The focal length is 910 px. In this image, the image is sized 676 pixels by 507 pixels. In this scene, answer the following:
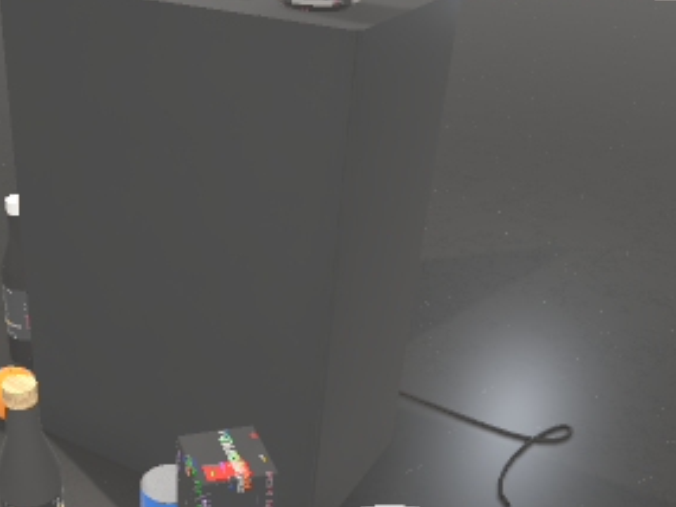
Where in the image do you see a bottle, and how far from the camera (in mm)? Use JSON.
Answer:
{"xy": [29, 496], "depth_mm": 777}

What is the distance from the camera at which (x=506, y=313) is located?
4.777ft

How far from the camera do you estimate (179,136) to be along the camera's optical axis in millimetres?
826

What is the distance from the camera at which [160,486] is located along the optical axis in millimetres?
801

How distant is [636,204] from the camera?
1.924 metres

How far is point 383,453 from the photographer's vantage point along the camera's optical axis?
1.100 meters

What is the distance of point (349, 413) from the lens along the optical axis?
945 millimetres

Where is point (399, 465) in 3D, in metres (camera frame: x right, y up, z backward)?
(0.073, -0.252, -1.082)

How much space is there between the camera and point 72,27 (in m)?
0.836

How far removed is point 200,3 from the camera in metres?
0.784
